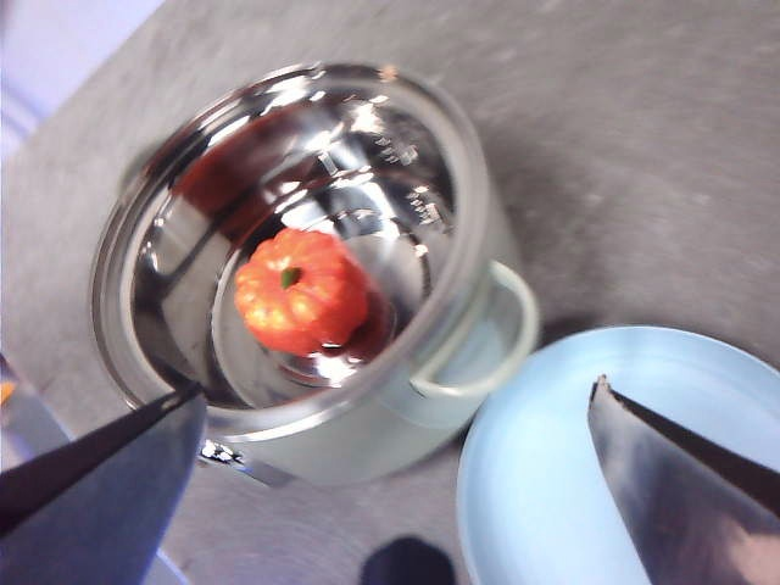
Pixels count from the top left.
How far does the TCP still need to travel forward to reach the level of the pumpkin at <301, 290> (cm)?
18.0 centimetres
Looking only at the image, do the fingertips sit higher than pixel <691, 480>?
yes
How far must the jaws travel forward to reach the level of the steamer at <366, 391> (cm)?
9.2 centimetres
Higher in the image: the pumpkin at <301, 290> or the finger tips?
the pumpkin at <301, 290>
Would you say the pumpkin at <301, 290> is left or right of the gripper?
left
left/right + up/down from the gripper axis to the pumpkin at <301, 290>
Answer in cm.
left by 5.6 centimetres, down by 4.2 centimetres
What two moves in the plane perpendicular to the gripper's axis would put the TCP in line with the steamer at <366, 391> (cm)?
left by 1.4 centimetres, down by 5.5 centimetres
